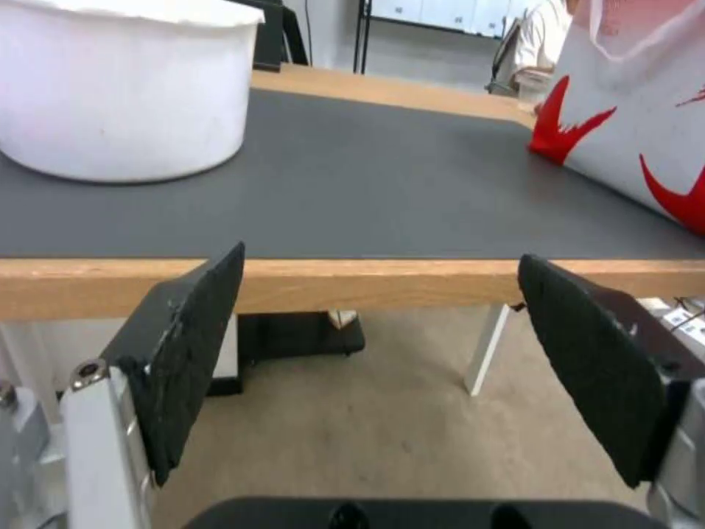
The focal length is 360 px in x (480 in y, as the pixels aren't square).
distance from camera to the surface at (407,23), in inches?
~112.5 in
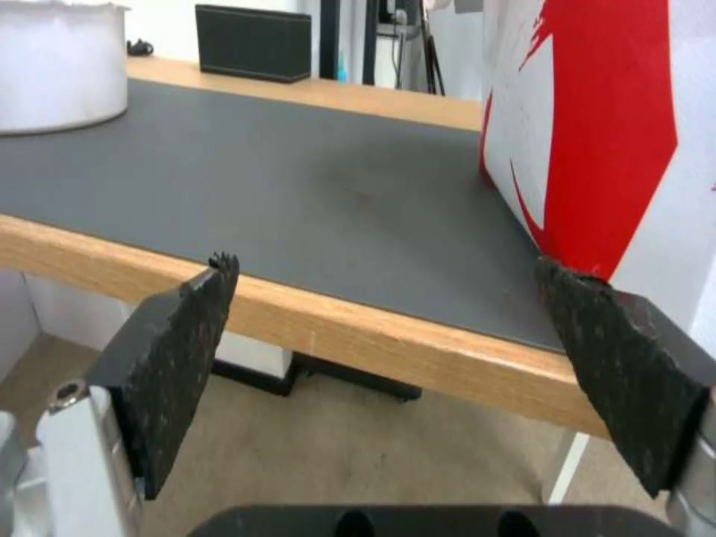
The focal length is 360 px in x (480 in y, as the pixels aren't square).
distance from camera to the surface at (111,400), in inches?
~2.8 in
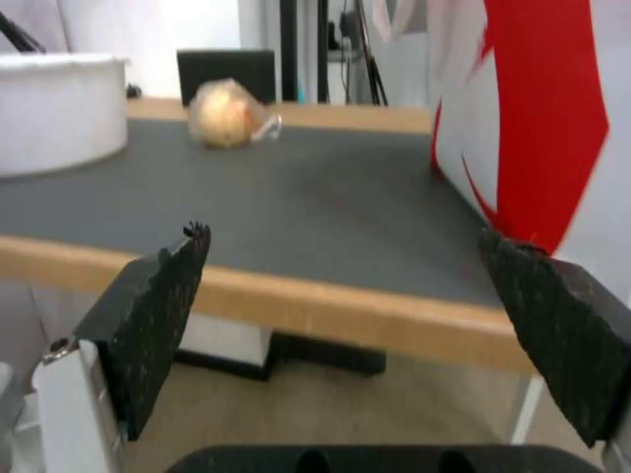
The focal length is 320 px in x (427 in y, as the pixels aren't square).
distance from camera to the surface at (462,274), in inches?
~9.4 in
